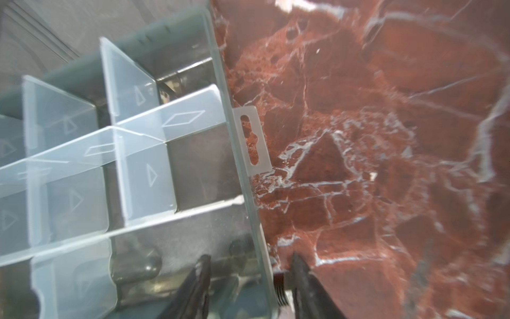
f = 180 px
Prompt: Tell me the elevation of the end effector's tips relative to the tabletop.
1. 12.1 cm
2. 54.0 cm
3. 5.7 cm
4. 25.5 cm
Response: 3

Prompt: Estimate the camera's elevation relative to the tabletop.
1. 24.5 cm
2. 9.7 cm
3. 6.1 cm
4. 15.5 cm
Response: 4

